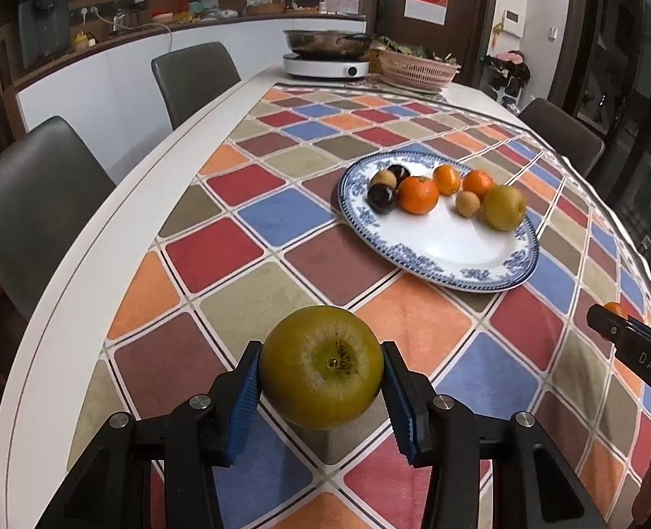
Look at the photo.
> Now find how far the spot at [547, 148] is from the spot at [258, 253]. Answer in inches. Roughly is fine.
Around 30 in
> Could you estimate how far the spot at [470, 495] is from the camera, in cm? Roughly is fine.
Around 4 cm
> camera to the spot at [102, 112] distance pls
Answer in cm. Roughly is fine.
Around 63 cm
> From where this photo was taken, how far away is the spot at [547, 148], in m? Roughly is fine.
Around 0.54 m
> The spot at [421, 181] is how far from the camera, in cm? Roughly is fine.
Around 25 cm
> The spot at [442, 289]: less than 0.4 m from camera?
Yes
